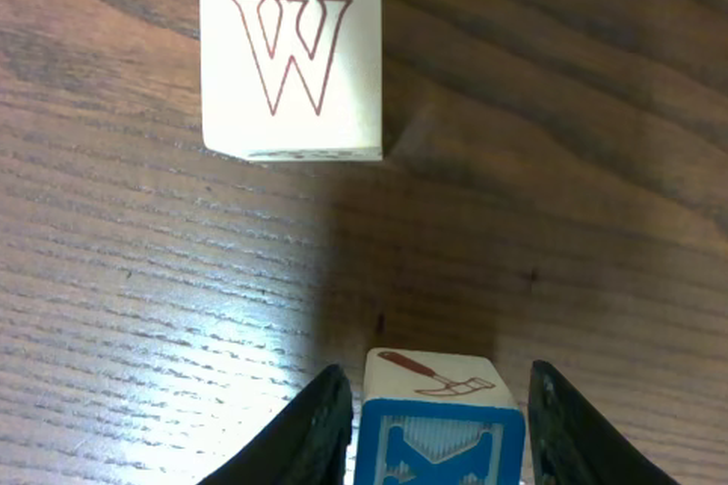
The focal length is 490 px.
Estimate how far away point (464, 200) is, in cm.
11.8
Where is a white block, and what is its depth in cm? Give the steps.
Location: (289, 26)
Edges: (201, 67), (379, 67)
Span in the image = 379 - 201 = 178 px
Real span ≈ 3.0 cm
Depth = focal length * real span / span in the image = 490 * 3.0 / 178 = 8.3 cm
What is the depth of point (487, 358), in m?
0.12
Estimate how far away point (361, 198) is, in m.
0.12
